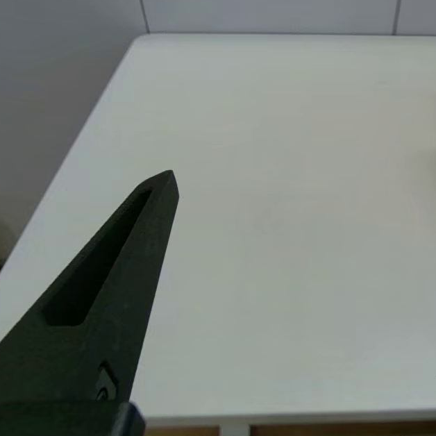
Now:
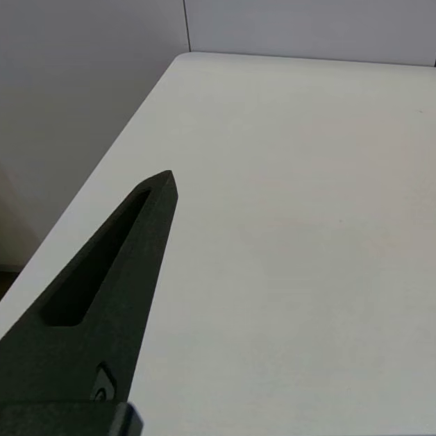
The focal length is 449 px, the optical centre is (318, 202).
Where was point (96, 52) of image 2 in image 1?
[49, 38]
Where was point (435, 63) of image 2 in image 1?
[393, 31]
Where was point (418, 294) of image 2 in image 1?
[382, 261]
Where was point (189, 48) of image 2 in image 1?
[147, 29]
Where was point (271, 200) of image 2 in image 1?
[240, 182]
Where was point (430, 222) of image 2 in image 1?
[392, 192]
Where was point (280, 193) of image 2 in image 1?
[247, 174]
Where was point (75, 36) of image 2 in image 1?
[26, 23]
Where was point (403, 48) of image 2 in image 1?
[362, 18]
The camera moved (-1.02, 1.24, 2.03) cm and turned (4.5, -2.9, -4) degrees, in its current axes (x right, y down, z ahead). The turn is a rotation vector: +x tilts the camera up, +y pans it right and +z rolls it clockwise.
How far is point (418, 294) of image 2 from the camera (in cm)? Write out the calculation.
Match in image 1: (382, 261)
Lens distortion: small
Without the rotation = (382, 261) rotated by (-4.5, 2.9, 4) degrees = (401, 303)
Parallax in x = 401 - 418 = -17 px
Pixels from centre = 401 - 318 = 83 px
Depth = (focal length * move right - pixels from centre * move ahead) / parallax = (449 * (-1.02) - 83 * 2.03) / (-17) = (-457.98 - 168.49) / (-17) = -626.47 / (-17) = 36.9 cm
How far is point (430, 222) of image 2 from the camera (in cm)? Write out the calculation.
Match in image 1: (392, 192)
Lens distortion: small
Without the rotation = (392, 192) rotated by (-4.5, 2.9, 4) degrees = (415, 233)
Parallax in x = 415 - 430 = -15 px
Pixels from centre = 415 - 318 = 97 px
Depth = (focal length * move right - pixels from centre * move ahead) / parallax = (449 * (-1.02) - 97 * 2.03) / (-15) = (-457.98 - 196.91) / (-15) = -654.89 / (-15) = 43.7 cm
